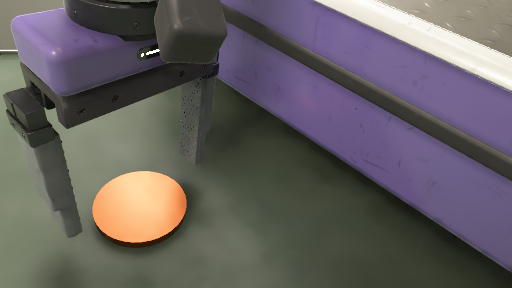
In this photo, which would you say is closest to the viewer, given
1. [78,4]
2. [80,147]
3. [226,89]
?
[78,4]

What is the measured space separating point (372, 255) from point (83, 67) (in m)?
0.285

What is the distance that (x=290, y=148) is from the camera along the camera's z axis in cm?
42.9

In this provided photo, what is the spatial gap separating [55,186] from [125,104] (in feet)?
0.229

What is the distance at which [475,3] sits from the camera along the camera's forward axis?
33.0cm

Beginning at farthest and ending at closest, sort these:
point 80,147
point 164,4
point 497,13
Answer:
point 80,147 > point 497,13 > point 164,4

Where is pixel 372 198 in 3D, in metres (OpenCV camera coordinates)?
(0.126, 0.059, 0.390)

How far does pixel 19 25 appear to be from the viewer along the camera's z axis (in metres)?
0.185

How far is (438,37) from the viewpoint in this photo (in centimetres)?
25.7

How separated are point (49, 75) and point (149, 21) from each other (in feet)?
0.187

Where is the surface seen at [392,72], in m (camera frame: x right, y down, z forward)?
(0.108, -0.056, 0.286)

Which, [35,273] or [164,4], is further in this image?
[35,273]

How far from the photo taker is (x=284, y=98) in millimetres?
373

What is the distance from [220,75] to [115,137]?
0.448 feet

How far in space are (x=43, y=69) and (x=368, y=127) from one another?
9.85 inches

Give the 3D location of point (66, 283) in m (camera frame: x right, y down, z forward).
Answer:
(-0.141, 0.104, 0.269)

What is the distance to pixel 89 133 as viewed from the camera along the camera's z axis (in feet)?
1.279

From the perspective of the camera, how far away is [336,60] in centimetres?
31.5

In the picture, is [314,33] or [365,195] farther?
[365,195]

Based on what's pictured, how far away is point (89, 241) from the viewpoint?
297 millimetres

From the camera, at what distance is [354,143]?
0.338m

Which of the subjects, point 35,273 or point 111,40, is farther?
point 35,273

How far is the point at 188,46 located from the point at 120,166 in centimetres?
25.0
